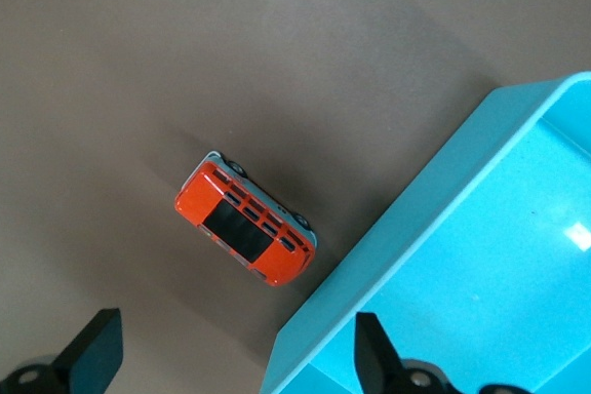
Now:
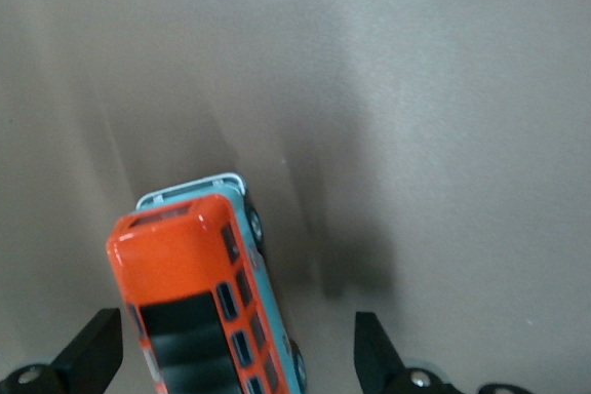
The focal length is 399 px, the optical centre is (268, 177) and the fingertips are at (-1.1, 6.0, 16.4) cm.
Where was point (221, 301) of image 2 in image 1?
[229, 199]
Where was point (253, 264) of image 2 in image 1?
[240, 181]
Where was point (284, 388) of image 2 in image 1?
[286, 224]
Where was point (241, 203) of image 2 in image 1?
[221, 160]
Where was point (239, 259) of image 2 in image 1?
[230, 181]
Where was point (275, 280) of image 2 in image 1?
[262, 186]
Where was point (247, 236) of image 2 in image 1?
[231, 172]
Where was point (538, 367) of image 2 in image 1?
[404, 151]
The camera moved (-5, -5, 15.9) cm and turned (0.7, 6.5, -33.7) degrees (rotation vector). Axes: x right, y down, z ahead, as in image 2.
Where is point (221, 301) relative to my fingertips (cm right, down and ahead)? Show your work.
In image 1: (229, 199)
Lens distortion: small
Without the rotation = (229, 199) rotated by (-0.7, -6.5, 33.7) degrees = (178, 165)
Parallax in y = 165 − 301 = -136 px
Pixels from centre = 165 − 177 = -12 px
Depth = (focal length × move down − pixels from centre × move ahead) / parallax = (399 × (-5) − (-12) × 15.9) / (-136) = (-1995 − (-190.8)) / (-136) = -1804.2 / (-136) = 13.3 cm
Right of the camera = (x − centre x) × depth / focal length = (221 − 268) × 13.3 / 399 = -1.6 cm
Down from the camera = (y − centre y) × depth / focal length = (301 − 177) × 13.3 / 399 = 4.1 cm
Offset = (right, down, depth) − fingertips = (-1.6, 4.1, 13.3) − (-1.1, 6.0, 16.4) = (-0.5, -1.9, -3.1) cm
Between the fingers? no
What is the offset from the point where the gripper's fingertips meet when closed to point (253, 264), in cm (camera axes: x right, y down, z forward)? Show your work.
In image 1: (240, 181)
Lens distortion: small
Without the rotation = (240, 181) rotated by (-0.7, -6.5, 33.7) degrees = (198, 156)
Parallax in y = 156 − 264 = -108 px
Pixels from centre = 156 − 177 = -21 px
Depth = (focal length × move down − pixels from centre × move ahead) / parallax = (399 × (-5) − (-21) × 15.9) / (-108) = (-1995 − (-333.9)) / (-108) = -1661.1 / (-108) = 15.4 cm
Right of the camera = (x − centre x) × depth / focal length = (253 − 268) × 15.4 / 399 = -0.6 cm
Down from the camera = (y − centre y) × depth / focal length = (264 − 177) × 15.4 / 399 = 3.4 cm
Offset = (right, down, depth) − fingertips = (-0.6, 3.4, 15.4) − (-1.1, 6.0, 16.4) = (0.5, -2.6, -1.0) cm
Between the fingers? no
